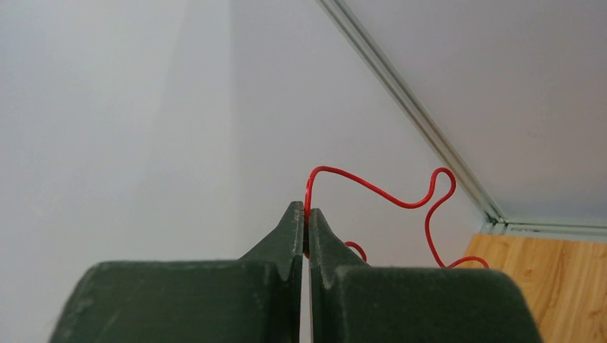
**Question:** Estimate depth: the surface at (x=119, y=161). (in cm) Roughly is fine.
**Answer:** 44 centimeters

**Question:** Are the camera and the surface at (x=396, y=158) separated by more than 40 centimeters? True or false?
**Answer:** true

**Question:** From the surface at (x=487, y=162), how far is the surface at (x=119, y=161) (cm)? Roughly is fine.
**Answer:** 72 centimeters

